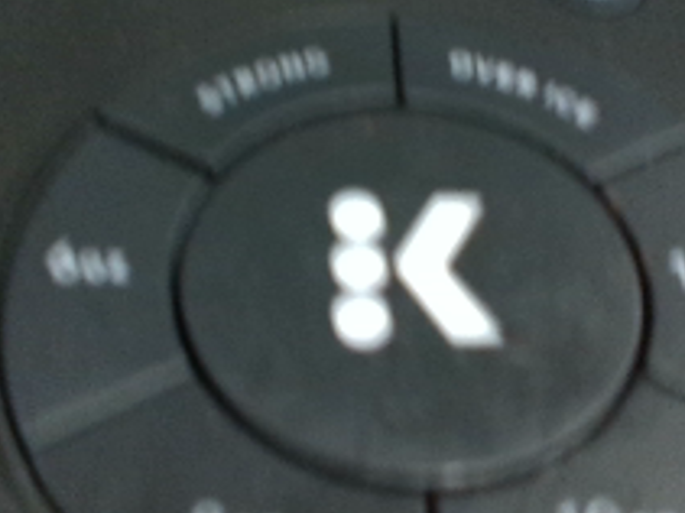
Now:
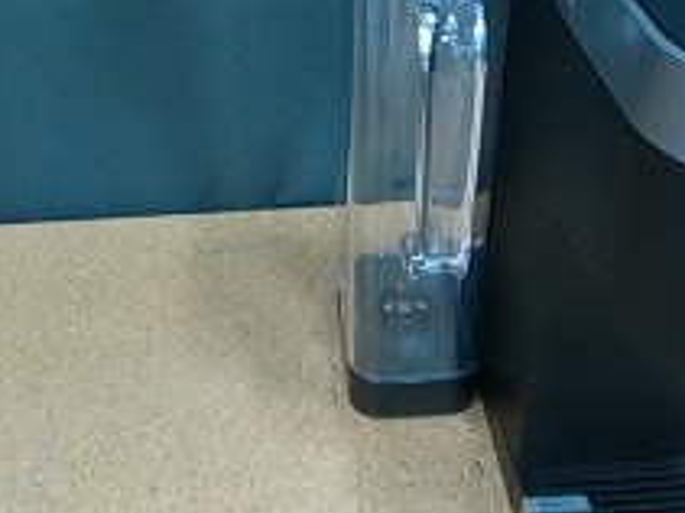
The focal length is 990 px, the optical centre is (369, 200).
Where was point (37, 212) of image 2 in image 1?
out of view
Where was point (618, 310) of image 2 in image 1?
out of view
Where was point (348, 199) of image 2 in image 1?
out of view
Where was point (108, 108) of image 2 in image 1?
out of view
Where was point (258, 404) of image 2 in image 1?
out of view
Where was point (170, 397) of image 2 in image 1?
out of view
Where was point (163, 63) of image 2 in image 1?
out of view
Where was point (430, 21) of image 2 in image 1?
out of view
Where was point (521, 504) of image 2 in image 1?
out of view
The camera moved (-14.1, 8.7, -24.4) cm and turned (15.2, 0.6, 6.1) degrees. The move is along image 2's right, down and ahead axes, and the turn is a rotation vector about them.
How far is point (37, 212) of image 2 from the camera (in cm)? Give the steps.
In image 1: out of view, so can't triangulate
Depth by eye ≈ 73.9 cm
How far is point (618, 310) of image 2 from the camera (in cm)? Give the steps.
In image 1: out of view, so can't triangulate
Depth by eye ≈ 36.1 cm
